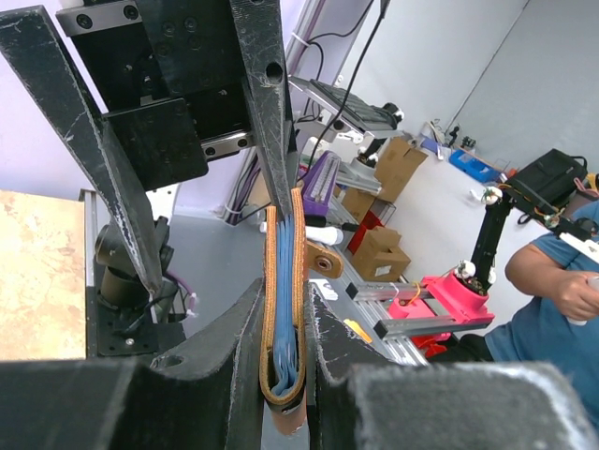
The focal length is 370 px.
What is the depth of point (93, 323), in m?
0.474
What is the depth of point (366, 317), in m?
0.766
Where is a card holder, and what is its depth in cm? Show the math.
Location: (285, 269)
Edges: (281, 411), (289, 217)
Size in the image = √((289 − 281)² + (411 − 217)²) = 194 px
True size ≈ 7.0 cm
Distance = focal length × true size ÷ size in the image = 370 × 7.0 ÷ 194 = 13.4 cm
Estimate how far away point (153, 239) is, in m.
0.179
